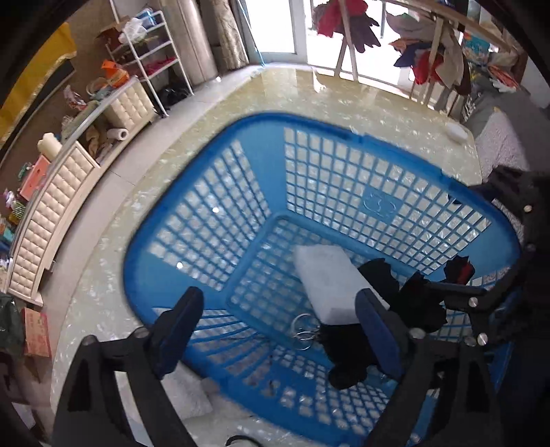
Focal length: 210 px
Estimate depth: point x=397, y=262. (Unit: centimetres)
21.6 cm
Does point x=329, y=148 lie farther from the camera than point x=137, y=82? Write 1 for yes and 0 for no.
0
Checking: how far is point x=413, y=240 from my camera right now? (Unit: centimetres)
18.0 cm
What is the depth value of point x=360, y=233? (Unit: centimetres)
22.0 cm
